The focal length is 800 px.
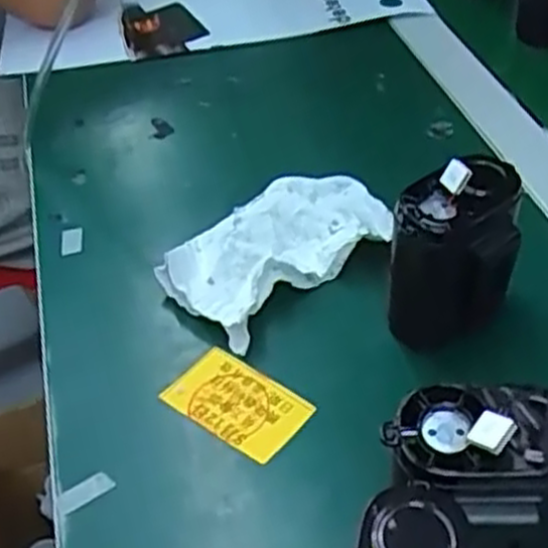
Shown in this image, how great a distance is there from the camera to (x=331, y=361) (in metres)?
0.413

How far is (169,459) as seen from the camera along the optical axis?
37.4 centimetres

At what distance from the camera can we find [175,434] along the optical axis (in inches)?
15.07

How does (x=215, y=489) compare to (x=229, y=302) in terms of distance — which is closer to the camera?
(x=215, y=489)

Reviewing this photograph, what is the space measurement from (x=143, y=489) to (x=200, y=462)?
0.089ft

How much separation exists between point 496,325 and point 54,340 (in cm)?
23.3

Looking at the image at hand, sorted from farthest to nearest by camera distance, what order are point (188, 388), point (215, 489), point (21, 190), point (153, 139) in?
point (21, 190)
point (153, 139)
point (188, 388)
point (215, 489)

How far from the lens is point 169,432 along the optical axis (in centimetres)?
38.4

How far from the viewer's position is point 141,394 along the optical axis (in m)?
0.403

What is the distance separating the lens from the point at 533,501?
271mm

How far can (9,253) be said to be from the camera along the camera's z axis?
2.704 feet

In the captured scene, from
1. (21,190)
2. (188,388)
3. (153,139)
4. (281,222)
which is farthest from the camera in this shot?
(21,190)

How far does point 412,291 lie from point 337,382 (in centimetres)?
6.2

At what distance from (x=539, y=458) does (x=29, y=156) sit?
38.8 cm

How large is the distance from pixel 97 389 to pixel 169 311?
0.059m

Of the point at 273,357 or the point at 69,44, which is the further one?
the point at 69,44

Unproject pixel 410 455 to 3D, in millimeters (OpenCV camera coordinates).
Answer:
(47, 62, 278)

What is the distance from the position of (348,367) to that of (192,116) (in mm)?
238

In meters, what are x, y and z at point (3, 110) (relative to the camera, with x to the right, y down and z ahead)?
(-0.243, -0.148, 0.725)

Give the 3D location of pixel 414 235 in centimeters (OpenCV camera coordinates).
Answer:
(6.3, -1.7, 35.4)

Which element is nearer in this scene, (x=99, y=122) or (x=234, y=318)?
(x=234, y=318)

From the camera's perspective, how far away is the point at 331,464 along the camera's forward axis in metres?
0.366

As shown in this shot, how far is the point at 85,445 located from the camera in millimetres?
382
